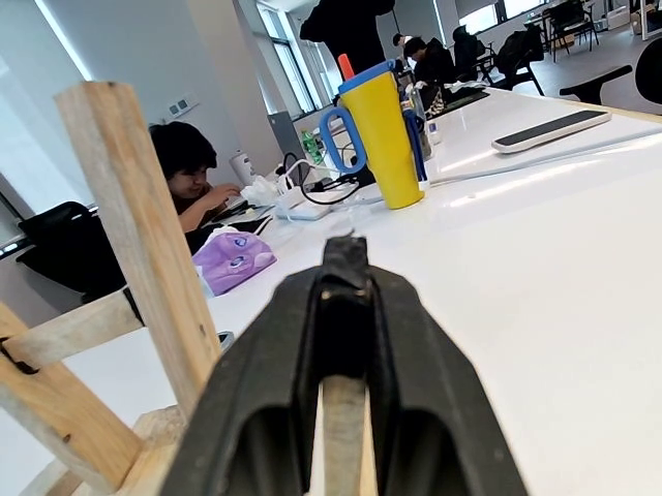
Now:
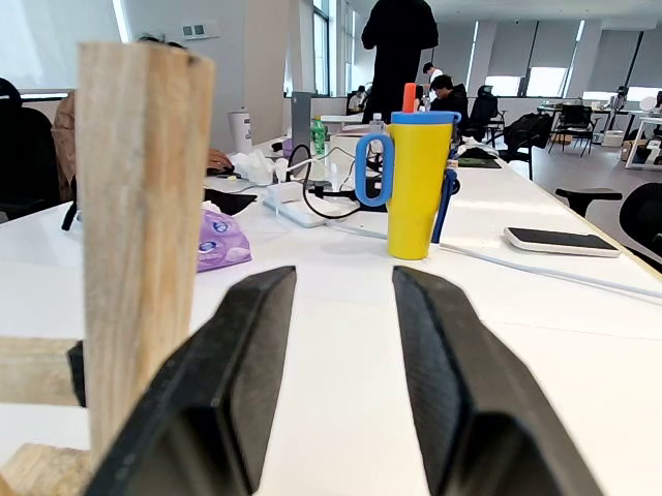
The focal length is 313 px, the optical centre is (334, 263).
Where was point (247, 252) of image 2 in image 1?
[270, 254]
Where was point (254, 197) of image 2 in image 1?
[270, 216]
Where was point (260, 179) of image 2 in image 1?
[269, 199]
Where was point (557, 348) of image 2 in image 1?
[549, 216]
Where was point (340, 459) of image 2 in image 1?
hidden
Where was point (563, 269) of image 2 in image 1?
[554, 152]
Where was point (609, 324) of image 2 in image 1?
[601, 178]
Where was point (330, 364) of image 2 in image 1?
hidden
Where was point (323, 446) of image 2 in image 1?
hidden
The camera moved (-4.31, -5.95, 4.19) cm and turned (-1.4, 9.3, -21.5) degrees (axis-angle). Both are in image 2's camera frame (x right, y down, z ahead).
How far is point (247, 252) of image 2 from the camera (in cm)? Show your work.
Same point in image 1: (270, 254)
Lens distortion: small
Without the rotation = (270, 254) rotated by (1.4, -9.3, 21.5) degrees = (226, 212)
Shift in y = 212 - 252 = -40 px
Pixels from centre = 212 - 263 = -51 px
Depth = (focal length * move down - pixels from centre * move ahead) / shift = (313 * (-5.95) - (-51) * 4.19) / (-40) = (-1862.35 - (-213.69)) / (-40) = -1648.66 / (-40) = 41.2 cm
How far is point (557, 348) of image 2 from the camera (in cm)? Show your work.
Same point in image 1: (549, 216)
Lens distortion: small
Without the rotation = (549, 216) rotated by (1.4, -9.3, 21.5) degrees = (486, 279)
Shift in x = 486 - 557 = -71 px
Pixels from centre = 486 - 334 = 152 px
Depth = (focal length * move right - pixels from centre * move ahead) / shift = (313 * (-4.31) - 152 * 4.19) / (-71) = (-1349.03 - 636.88) / (-71) = -1985.91 / (-71) = 28.0 cm
